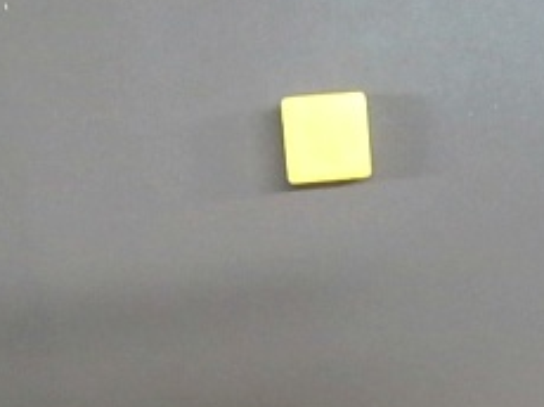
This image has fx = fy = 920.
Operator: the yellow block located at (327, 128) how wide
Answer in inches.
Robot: 1.9 in
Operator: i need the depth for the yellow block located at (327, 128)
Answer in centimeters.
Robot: 54.4 cm
